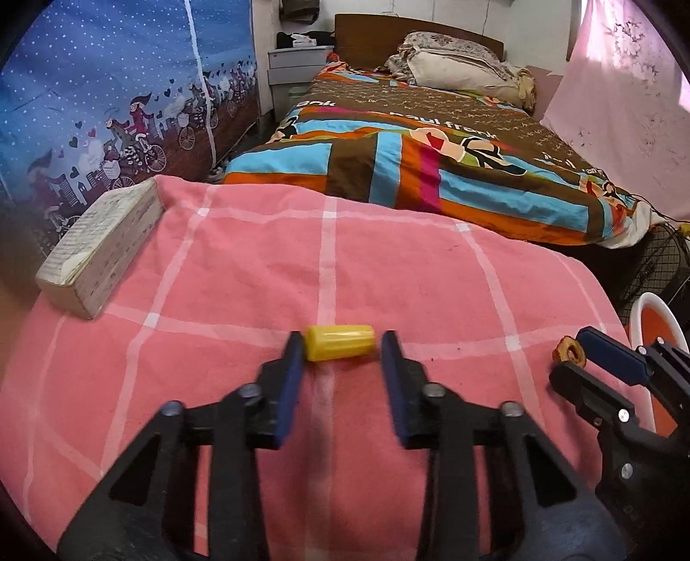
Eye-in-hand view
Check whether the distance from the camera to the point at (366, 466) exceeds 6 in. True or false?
False.
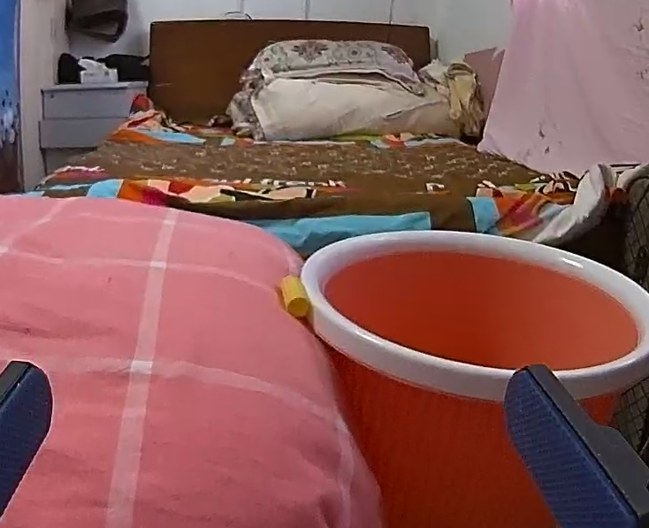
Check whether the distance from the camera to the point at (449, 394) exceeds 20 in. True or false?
False.
